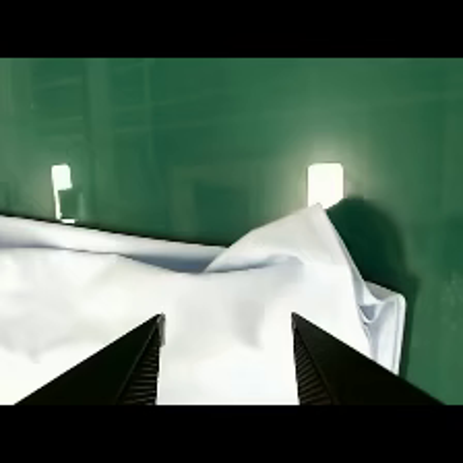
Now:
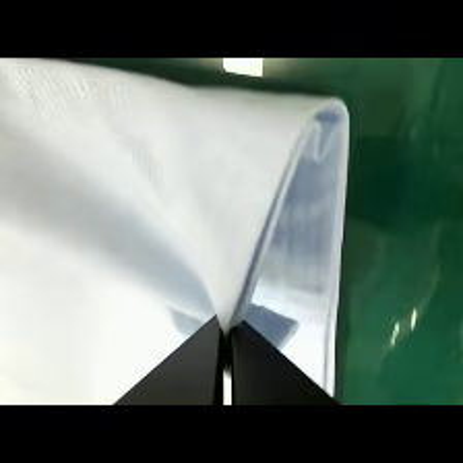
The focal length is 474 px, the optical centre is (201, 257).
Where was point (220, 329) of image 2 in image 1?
on the gripper
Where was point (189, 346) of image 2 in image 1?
on the gripper
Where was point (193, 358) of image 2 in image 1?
on the gripper
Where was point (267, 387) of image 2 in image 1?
on the gripper
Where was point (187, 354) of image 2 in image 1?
on the gripper
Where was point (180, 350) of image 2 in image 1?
on the gripper
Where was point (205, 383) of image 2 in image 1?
on the gripper
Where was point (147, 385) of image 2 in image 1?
on the gripper
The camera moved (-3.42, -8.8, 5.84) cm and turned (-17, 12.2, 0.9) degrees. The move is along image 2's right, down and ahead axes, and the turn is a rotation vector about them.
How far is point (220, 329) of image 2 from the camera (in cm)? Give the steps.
Match in image 1: it moves with the camera, so can't triangulate
Depth by eye ≈ 15.0 cm
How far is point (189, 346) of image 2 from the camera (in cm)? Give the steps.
Match in image 1: it moves with the camera, so can't triangulate
Depth by eye ≈ 13.6 cm
